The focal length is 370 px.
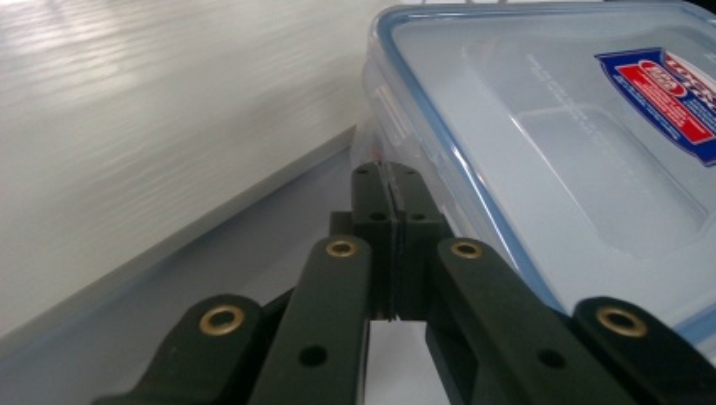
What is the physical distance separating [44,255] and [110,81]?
3.01 inches

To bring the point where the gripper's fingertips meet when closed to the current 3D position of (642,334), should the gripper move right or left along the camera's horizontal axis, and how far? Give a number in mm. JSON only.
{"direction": "right", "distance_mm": 35}

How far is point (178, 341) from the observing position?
5.6 cm

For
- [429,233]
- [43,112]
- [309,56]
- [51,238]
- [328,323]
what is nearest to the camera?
[328,323]

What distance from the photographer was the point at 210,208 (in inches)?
5.05

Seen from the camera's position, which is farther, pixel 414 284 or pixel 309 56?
pixel 309 56

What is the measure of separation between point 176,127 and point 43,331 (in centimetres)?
8.0

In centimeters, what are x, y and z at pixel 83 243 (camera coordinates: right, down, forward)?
(-8.5, 1.3, 11.3)

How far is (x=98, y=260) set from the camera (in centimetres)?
11.1

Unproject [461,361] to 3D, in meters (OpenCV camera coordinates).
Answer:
(0.020, 0.031, 0.071)

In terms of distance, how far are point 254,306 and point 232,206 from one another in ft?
0.256

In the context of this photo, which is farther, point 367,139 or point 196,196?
point 367,139

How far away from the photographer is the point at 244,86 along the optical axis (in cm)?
16.2

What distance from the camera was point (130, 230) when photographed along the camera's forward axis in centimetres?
11.8

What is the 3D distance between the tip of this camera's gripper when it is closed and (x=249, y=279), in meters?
0.060

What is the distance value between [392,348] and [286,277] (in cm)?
4.7

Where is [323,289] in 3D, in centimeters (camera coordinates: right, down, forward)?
(-0.6, 1.6, 6.6)

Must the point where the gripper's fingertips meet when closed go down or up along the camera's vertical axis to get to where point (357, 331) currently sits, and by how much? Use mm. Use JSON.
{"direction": "down", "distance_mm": 18}

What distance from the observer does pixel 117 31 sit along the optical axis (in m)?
0.163

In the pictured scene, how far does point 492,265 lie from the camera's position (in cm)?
7.2

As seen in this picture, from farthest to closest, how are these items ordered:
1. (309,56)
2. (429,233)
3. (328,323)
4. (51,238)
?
(309,56) > (51,238) > (429,233) > (328,323)

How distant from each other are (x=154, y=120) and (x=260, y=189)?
0.164 ft

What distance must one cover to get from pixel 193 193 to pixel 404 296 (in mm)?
85

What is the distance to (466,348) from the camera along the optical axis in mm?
70

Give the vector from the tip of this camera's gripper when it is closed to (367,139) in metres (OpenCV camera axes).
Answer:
(-0.006, -0.031, 0.056)

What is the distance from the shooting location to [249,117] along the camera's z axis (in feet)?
0.504
